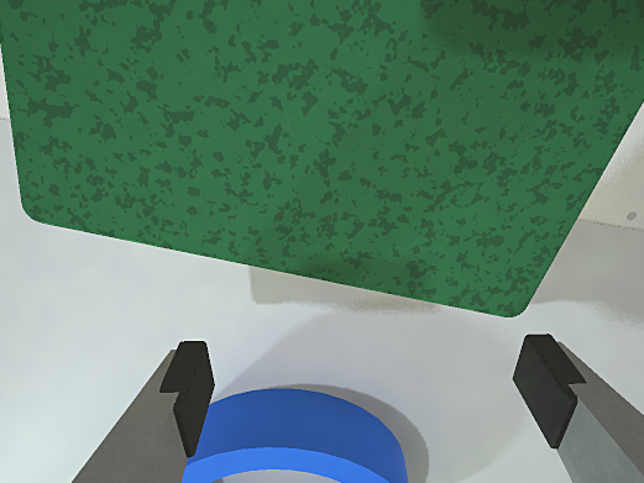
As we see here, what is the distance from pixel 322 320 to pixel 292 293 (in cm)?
1.4

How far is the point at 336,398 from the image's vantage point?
146 mm

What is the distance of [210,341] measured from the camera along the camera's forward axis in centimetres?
13.6

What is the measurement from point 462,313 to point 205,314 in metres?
0.08

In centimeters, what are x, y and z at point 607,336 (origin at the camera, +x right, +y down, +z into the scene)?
(9.5, 3.2, 13.1)

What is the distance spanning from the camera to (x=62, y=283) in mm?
127

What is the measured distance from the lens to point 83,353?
0.459 feet

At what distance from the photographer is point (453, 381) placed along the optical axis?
142mm

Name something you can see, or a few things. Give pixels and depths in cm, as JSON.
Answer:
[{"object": "sponge", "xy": [336, 104], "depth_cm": 6.4}]

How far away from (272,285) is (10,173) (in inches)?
3.09

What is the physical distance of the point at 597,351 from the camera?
13.4cm

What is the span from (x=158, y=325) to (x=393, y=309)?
7.8 centimetres

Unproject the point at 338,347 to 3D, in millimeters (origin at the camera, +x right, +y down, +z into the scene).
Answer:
(6, 36, 136)

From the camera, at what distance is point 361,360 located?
0.14 metres

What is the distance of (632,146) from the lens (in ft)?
0.34
